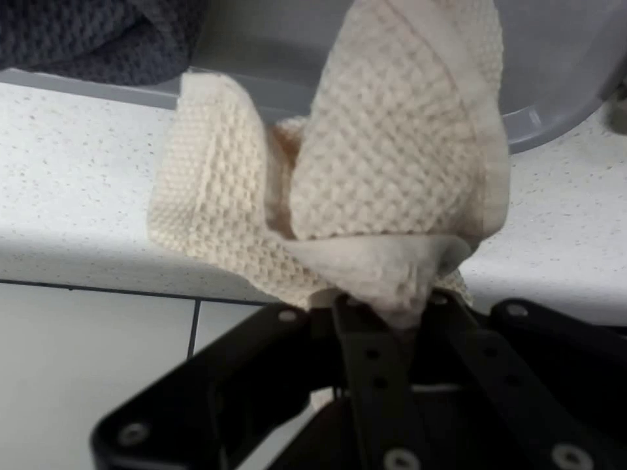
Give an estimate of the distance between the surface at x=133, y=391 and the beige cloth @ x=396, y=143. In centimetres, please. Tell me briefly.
Measured point to point, the surface at x=133, y=391 and the beige cloth @ x=396, y=143 are 35.6 centimetres apart.
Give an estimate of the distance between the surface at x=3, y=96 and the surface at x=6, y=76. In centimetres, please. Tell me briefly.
Measured point to point, the surface at x=3, y=96 and the surface at x=6, y=76 are 3.3 centimetres apart.
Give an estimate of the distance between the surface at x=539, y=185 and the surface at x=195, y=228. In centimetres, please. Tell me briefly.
Measured point to point, the surface at x=539, y=185 and the surface at x=195, y=228 are 28.4 centimetres apart.
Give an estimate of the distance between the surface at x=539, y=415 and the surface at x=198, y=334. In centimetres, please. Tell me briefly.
Measured point to point, the surface at x=539, y=415 and the surface at x=198, y=334 are 39.0 centimetres apart.
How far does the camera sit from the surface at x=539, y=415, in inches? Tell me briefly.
The surface at x=539, y=415 lies at roughly 3.2 inches from the camera.
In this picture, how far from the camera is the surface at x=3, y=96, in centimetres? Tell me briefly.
The surface at x=3, y=96 is at a depth of 27.9 centimetres.
